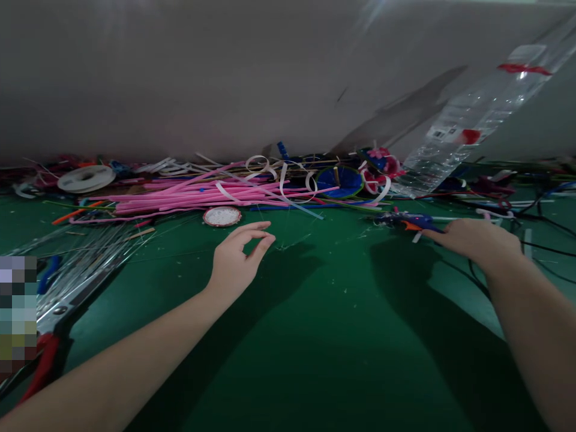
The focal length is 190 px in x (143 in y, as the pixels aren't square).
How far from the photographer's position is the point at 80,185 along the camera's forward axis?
0.418 meters

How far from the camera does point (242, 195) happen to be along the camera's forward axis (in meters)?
0.410

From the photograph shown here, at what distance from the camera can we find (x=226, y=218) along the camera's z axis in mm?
378

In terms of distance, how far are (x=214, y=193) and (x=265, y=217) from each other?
0.131 metres

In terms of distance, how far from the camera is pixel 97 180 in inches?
16.98

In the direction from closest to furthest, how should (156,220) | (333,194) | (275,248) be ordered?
(275,248) → (156,220) → (333,194)

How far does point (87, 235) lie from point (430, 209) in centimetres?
72.0

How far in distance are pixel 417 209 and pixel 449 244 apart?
0.184 metres

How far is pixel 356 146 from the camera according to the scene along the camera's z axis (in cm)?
53.6

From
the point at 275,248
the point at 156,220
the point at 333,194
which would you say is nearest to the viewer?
the point at 275,248

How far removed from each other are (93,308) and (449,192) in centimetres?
74.9

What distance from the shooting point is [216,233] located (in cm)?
34.6

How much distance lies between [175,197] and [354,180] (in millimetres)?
400

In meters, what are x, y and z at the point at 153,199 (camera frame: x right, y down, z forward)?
(-0.270, -0.044, 0.356)

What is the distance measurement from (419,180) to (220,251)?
0.493 meters

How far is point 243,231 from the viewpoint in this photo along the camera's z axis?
25.0cm

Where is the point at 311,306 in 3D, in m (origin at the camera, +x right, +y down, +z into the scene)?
(0.030, 0.159, 0.252)

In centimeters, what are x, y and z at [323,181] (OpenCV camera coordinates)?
(8.5, -11.2, 47.0)

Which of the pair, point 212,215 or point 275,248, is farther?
point 212,215

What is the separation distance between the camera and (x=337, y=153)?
541 millimetres

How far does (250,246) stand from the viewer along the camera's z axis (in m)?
0.255
